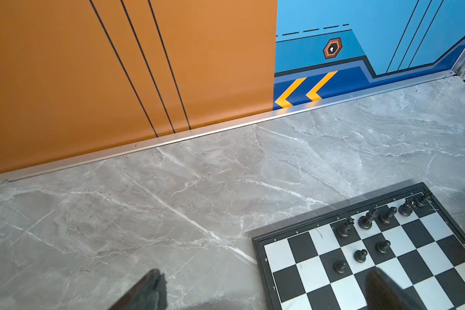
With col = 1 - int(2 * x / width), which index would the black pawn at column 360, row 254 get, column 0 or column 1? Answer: column 0
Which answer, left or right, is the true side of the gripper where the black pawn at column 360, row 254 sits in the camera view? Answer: right
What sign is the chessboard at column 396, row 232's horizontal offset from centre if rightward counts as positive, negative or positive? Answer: positive
